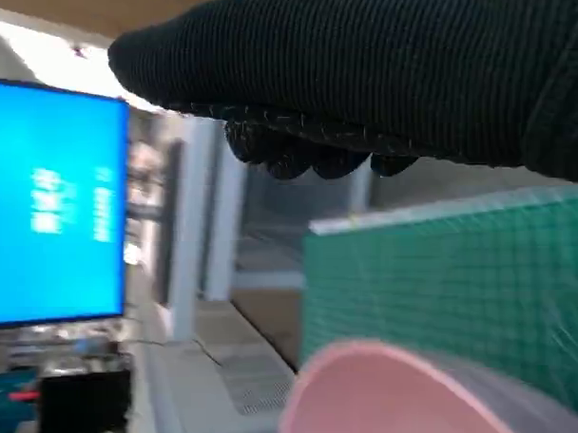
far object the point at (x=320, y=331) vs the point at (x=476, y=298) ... The point at (x=320, y=331)
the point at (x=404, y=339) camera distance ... 26.8 cm
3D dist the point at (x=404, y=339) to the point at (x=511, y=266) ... 9.6 cm
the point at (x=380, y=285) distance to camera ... 29.7 cm
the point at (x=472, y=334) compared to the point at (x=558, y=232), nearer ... The point at (x=558, y=232)
